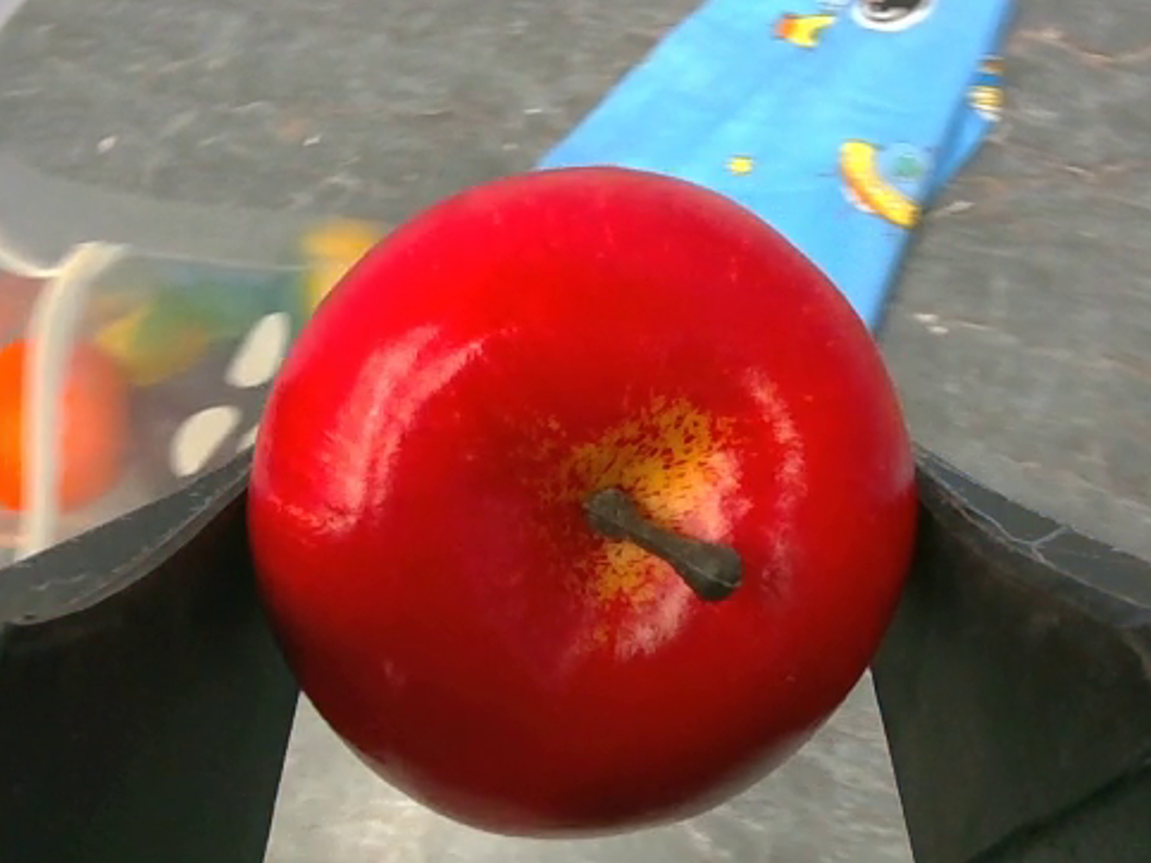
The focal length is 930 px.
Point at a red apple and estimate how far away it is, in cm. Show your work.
Position in the image: (582, 492)
Edge pixels: (461, 195), (704, 804)
Apparent size = √((704 - 461)² + (804 - 195)²) = 656 px
Real size ≈ 7.0 cm
Distance = focal length · real size / apparent size = 930 · 7.0 / 656 = 9.9 cm
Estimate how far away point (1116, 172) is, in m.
0.428
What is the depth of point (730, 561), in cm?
8.9
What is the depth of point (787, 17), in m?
0.492
